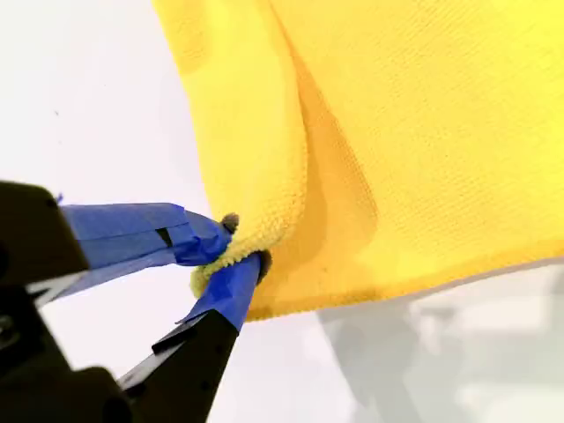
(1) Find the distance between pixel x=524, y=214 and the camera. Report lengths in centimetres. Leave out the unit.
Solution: 13.9
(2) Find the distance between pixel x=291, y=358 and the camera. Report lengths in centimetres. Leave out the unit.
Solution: 20.3
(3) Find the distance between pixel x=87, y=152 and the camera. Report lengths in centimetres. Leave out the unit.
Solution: 31.4
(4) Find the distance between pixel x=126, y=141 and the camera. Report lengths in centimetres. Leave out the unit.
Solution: 28.4
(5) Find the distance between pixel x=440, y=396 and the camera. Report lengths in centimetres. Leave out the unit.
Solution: 16.1
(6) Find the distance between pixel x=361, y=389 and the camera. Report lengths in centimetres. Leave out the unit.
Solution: 18.1
